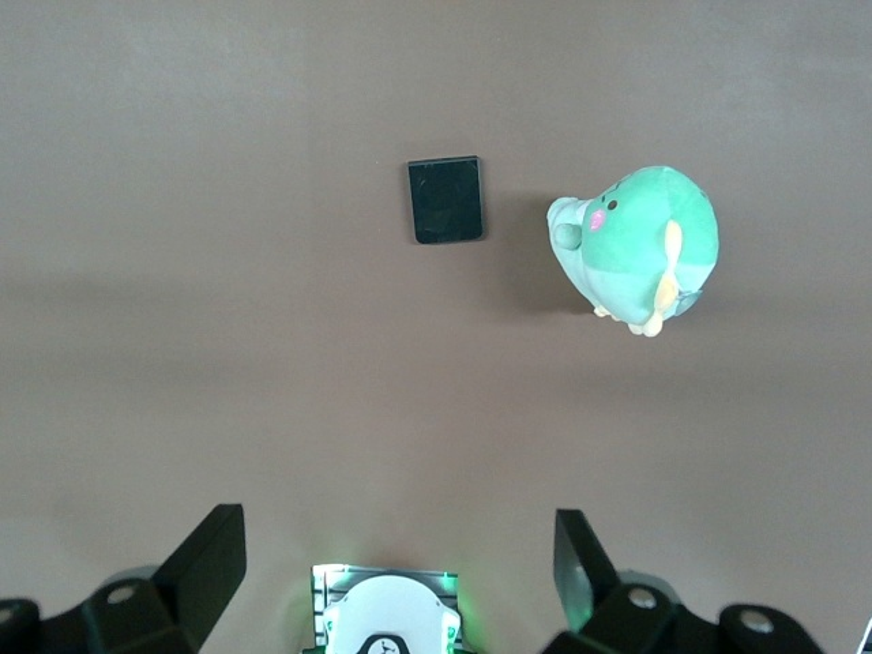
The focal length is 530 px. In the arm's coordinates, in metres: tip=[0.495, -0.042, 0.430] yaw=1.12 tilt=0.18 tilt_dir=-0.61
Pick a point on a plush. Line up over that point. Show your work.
Plush: pixel (636, 245)
Where the gripper would land: (436, 269)
Error right in the picture ≈ 0.151 m
Error up in the picture ≈ 0.050 m
Picture right, in the arm's axes = (cos(yaw), sin(yaw)) = (cos(1.12), sin(1.12)) = (0.436, 0.900)
Picture up, in the arm's axes = (-sin(yaw), cos(yaw)) = (-0.900, 0.436)
Move = error right · picture right + error up · picture up = 0.151 · (0.436, 0.900) + 0.050 · (-0.900, 0.436) = (0.021, 0.158) m
New position = tip + move = (0.495, -0.042) + (0.021, 0.158) = (0.516, 0.116) m
Distance to move = √(0.021² + 0.158²) = 0.159 m
Lined up before the move (within 0.02 m)? 0.159 ≥ 0.02, so no
